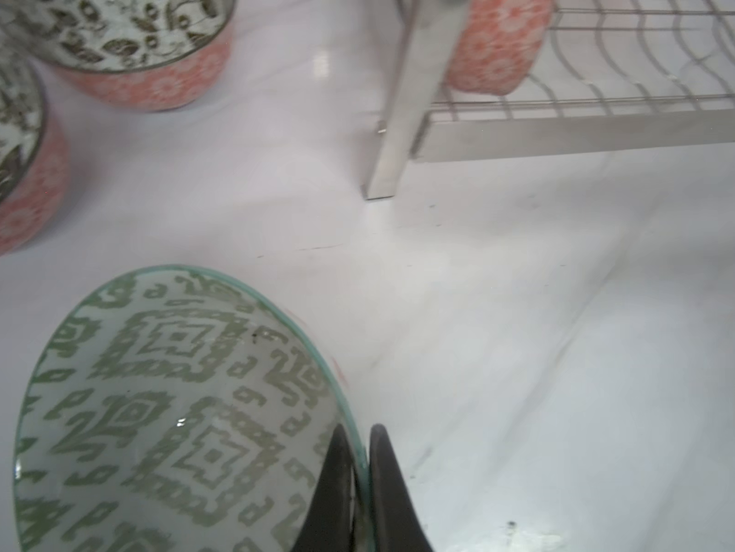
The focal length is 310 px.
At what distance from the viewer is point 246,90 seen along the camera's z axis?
21.7 centimetres

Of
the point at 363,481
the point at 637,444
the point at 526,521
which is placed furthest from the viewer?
the point at 637,444

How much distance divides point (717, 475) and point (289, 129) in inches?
13.36

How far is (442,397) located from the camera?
0.182m

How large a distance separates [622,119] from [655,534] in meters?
0.216

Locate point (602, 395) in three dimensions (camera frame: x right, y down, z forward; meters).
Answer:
(0.146, 0.069, 0.197)

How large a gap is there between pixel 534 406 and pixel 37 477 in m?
0.225

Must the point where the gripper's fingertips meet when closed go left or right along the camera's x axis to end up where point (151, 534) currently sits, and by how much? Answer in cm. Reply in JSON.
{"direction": "left", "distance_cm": 7.5}

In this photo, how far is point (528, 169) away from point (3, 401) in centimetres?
33.9

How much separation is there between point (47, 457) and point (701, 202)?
1.384 ft

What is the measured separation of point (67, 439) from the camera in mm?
103

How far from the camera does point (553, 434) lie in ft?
0.612

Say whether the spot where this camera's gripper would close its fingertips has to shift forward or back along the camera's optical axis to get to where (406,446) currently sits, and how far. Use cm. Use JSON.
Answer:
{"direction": "forward", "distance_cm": 7.7}

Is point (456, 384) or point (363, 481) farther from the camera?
point (456, 384)

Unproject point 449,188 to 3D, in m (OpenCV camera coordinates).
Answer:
(0.059, -0.059, 0.221)

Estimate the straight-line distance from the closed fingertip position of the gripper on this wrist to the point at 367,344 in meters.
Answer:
0.088

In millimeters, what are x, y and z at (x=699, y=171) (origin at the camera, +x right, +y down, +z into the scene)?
(281, -83, 265)

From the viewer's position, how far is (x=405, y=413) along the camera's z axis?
17.6 cm

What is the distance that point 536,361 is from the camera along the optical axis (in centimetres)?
19.7

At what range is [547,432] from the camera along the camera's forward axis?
0.186m

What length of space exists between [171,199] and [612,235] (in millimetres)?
306

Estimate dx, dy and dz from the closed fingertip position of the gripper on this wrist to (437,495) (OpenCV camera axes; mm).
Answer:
(40, 60, 73)

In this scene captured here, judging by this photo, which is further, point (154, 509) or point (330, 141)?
point (330, 141)

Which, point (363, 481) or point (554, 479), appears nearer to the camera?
point (363, 481)

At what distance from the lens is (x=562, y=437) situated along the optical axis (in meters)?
0.187

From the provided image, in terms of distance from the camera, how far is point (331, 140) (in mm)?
216

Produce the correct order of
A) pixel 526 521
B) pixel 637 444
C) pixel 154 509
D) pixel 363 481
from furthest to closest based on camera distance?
pixel 637 444
pixel 526 521
pixel 154 509
pixel 363 481
